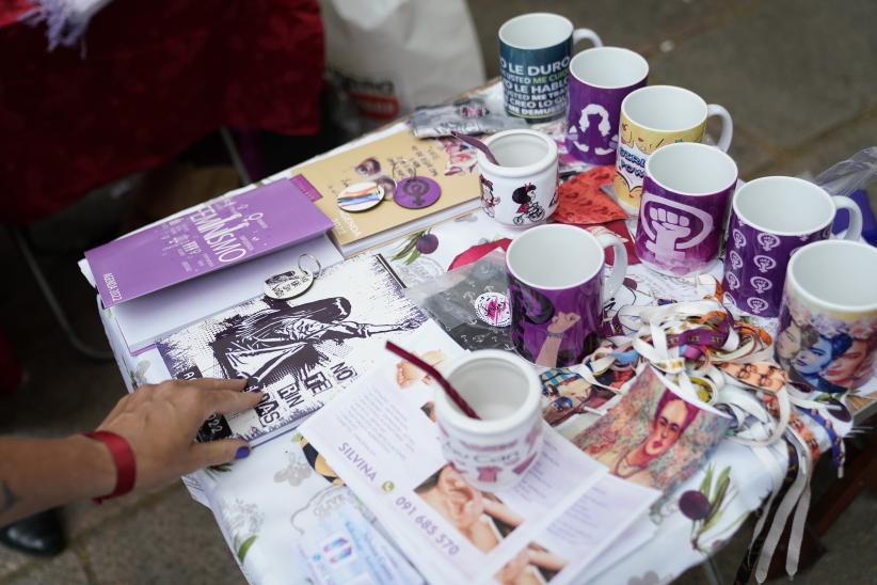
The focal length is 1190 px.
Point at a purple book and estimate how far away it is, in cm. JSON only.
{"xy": [205, 241], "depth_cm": 105.4}
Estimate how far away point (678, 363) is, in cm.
88.5
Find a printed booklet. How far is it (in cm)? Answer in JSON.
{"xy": [296, 345], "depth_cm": 97.9}
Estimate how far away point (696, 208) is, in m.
0.952
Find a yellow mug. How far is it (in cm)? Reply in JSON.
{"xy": [657, 131], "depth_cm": 101.0}
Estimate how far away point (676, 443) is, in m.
0.861
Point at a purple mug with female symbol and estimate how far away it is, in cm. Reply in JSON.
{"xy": [776, 236], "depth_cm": 90.0}
